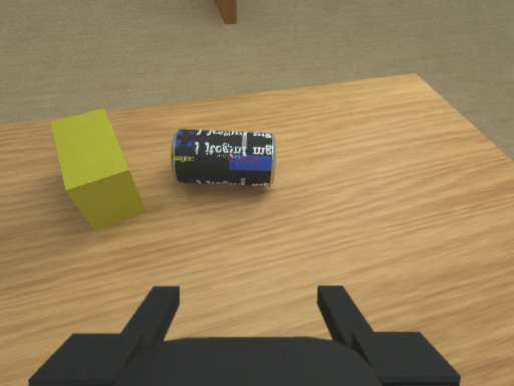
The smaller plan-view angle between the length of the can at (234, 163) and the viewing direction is 87 deg.
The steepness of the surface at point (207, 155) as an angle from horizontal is 41 deg.
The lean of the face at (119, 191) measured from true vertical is 0 deg.
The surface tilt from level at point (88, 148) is 0 deg.
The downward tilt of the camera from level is 51 deg.
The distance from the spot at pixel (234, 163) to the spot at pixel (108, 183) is 13.3 cm.
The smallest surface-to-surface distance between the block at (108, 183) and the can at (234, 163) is 4.3 cm.
